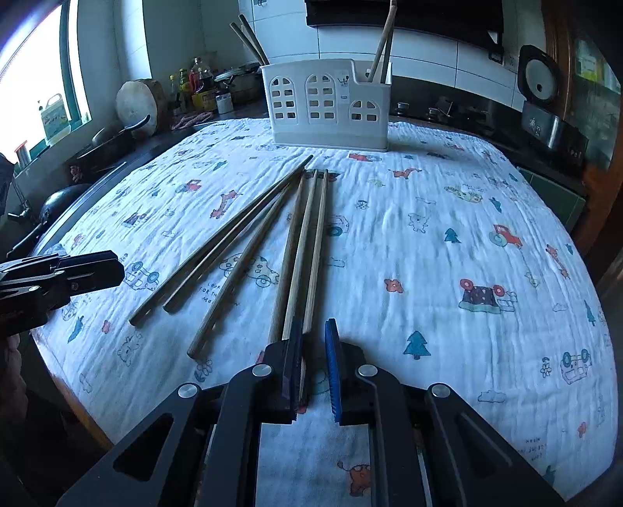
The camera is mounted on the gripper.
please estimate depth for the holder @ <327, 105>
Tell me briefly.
0.288 meters.
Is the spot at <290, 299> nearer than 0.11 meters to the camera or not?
No
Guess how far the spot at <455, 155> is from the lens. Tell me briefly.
Around 0.325 meters.
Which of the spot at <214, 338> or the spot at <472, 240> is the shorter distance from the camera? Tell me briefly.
The spot at <214, 338>, by the look of it.
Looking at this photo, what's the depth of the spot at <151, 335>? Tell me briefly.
0.135 meters from the camera.
